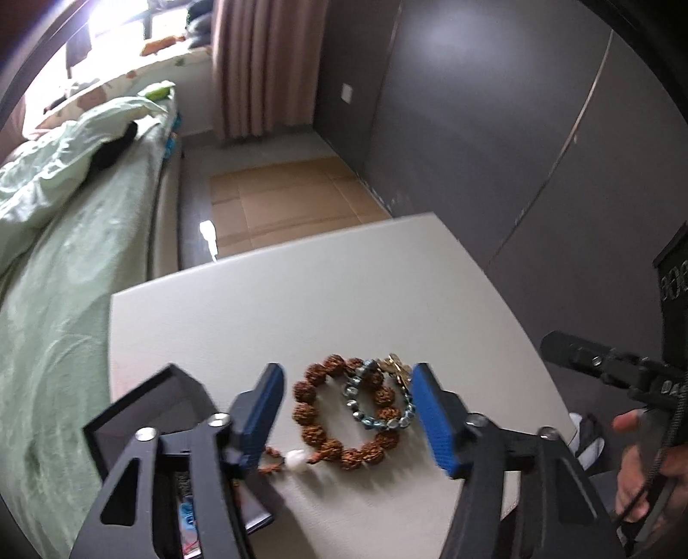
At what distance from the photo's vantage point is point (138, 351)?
0.192 metres

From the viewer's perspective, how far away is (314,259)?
0.281m

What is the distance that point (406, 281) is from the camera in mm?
283

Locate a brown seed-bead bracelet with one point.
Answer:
[339,413]

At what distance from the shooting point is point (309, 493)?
160 millimetres

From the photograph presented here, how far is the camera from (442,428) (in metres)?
0.073

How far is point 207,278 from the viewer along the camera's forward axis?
9.79 inches

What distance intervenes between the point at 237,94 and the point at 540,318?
5.242 feet

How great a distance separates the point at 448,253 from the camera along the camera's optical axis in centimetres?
31.7

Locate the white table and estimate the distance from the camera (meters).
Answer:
(266, 301), 0.245 meters

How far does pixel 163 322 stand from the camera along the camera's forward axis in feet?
0.699

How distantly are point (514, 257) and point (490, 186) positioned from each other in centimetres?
19.5

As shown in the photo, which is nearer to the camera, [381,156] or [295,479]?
[295,479]

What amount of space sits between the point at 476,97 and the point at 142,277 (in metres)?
0.851

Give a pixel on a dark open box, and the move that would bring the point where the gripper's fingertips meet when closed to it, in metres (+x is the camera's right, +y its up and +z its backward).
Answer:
[141, 413], offset (-0.152, -0.050, -0.009)

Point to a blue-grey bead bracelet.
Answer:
(379, 408)

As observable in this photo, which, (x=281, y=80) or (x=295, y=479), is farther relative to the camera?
(x=281, y=80)

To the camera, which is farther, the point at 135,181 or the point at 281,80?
the point at 281,80

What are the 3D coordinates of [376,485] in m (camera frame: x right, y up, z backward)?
(0.024, -0.146, -0.170)

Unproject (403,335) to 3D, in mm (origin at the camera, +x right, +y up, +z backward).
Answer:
(55, -35, -247)

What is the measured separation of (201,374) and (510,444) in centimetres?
22.1
